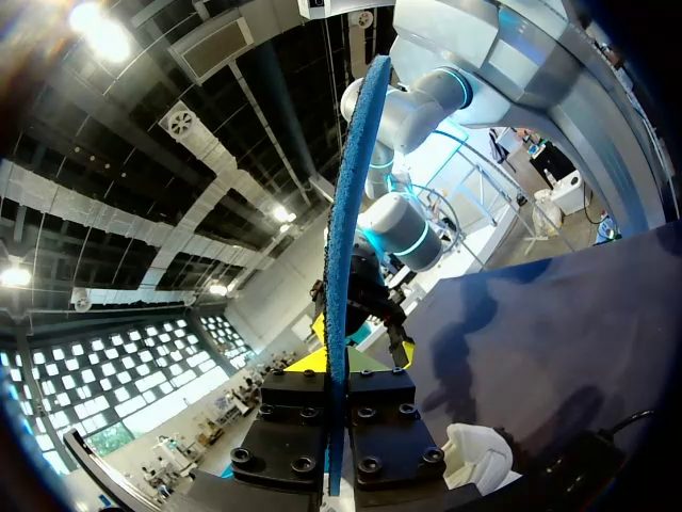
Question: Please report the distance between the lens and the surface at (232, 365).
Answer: about 6649 mm

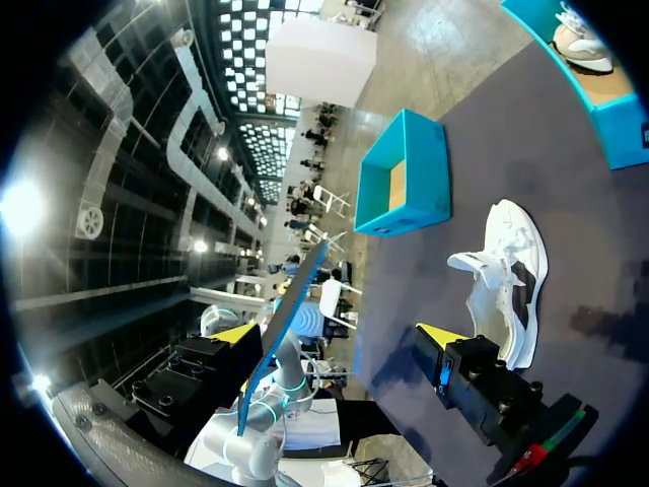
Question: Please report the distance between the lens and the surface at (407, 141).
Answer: about 456 mm

